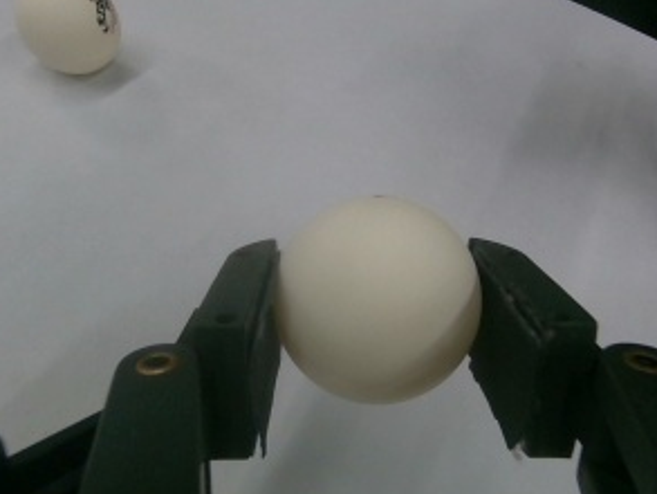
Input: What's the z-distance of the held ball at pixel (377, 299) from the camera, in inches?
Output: Maybe 2.8 inches.
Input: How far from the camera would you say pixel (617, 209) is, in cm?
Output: Depth: 23.7 centimetres.
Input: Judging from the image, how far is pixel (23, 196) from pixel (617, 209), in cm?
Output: Looks like 26.0 centimetres.
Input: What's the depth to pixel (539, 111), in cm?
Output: I'd say 27.4 centimetres.
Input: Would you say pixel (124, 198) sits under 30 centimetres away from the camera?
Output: Yes
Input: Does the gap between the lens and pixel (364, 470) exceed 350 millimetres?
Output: No
